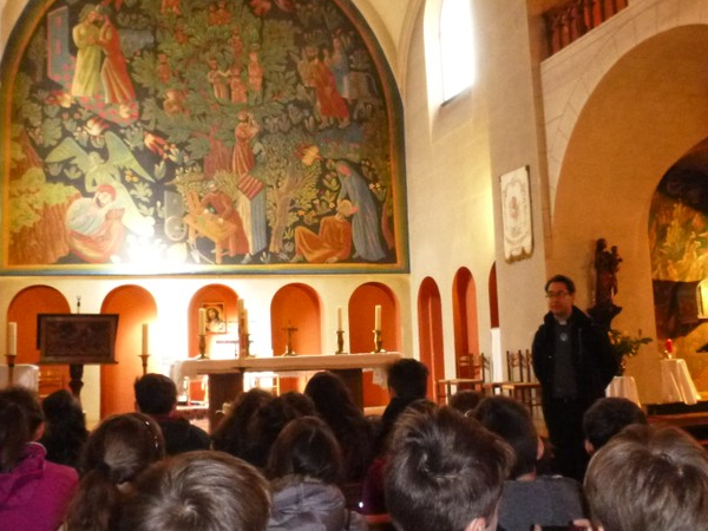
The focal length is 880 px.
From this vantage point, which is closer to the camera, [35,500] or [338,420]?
[35,500]

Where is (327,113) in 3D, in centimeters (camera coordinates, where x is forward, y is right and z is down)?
(1573, -48, -274)

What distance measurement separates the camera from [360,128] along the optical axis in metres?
15.9

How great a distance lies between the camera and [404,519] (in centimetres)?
172

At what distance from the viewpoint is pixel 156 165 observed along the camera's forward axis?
14719mm

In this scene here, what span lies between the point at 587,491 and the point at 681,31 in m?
7.06

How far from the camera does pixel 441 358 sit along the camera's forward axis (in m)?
15.0

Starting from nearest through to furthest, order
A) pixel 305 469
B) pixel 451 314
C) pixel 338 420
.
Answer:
1. pixel 305 469
2. pixel 338 420
3. pixel 451 314

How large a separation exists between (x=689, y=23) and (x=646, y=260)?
3158 mm

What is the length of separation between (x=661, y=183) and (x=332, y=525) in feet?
35.4

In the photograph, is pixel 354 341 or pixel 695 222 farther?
pixel 354 341

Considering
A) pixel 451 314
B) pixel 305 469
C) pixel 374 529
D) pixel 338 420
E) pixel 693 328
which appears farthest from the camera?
pixel 451 314

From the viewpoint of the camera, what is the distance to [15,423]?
3.07m

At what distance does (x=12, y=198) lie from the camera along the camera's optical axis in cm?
1402

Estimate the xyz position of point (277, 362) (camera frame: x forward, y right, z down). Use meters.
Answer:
(10.41, -0.90, 1.15)

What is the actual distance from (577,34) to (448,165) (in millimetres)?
4922

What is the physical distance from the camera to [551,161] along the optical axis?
383 inches

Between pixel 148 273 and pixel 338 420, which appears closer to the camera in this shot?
pixel 338 420

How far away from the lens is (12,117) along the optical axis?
46.4ft

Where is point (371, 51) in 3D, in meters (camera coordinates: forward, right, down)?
(16.18, 0.32, -3.98)

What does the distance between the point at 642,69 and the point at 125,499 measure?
8194mm

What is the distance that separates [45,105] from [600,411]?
13017 millimetres

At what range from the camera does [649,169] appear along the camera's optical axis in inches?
393
